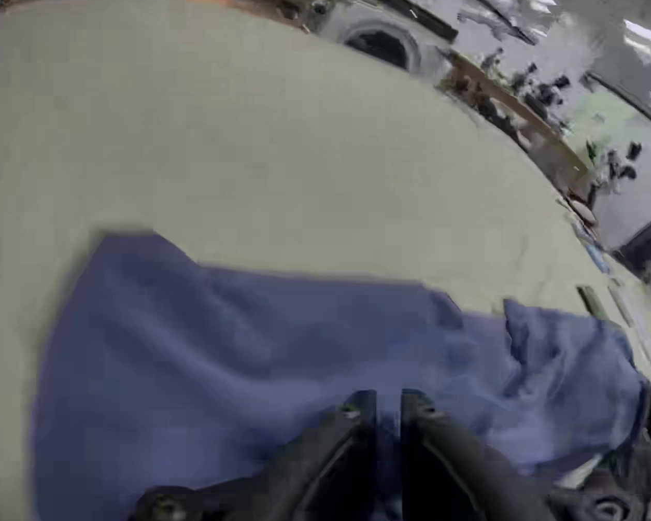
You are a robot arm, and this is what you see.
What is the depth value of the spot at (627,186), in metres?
2.497 m

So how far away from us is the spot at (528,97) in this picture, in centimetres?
166.6 cm

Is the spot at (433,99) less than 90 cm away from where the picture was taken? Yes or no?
yes

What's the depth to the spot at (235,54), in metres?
0.365 m

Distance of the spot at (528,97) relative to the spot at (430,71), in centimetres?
117.8 cm

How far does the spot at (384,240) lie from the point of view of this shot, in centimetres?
22.6 cm

